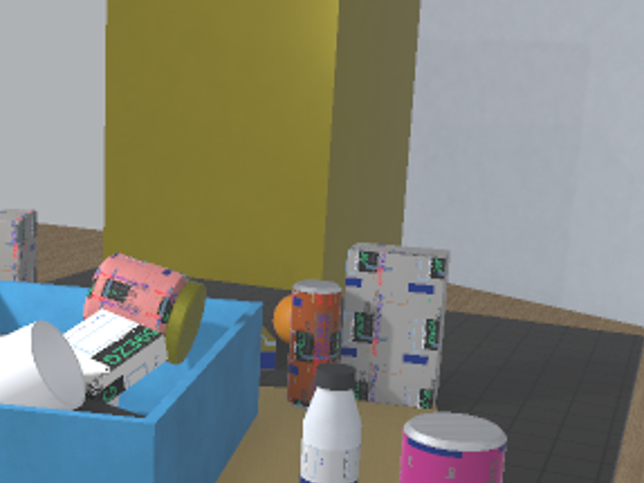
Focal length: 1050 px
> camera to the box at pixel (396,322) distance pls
About 1143 millimeters.
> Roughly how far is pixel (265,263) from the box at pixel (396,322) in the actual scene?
About 1210 millimeters.
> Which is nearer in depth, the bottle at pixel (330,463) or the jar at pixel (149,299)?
The bottle.
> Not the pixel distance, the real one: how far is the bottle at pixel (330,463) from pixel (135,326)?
About 226 millimeters.
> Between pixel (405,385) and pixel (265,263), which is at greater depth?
Pixel (265,263).
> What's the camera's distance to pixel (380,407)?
About 1144 millimeters.
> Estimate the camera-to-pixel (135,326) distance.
About 887 millimeters.
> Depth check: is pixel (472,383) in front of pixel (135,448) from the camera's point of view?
No.
